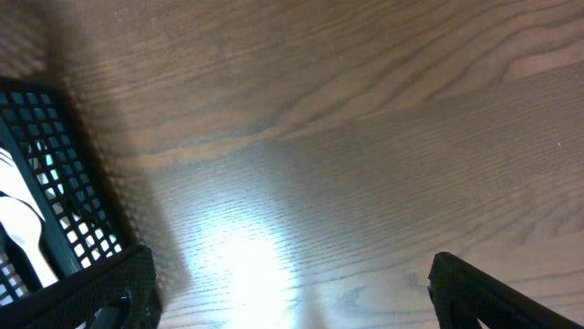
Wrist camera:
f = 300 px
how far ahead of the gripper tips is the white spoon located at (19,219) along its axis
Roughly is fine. About 16cm
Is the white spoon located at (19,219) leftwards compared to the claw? Yes
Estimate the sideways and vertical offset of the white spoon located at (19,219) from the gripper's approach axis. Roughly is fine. 26cm left, then 10cm down
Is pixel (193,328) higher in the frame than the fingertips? No
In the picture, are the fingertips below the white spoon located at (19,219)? Yes
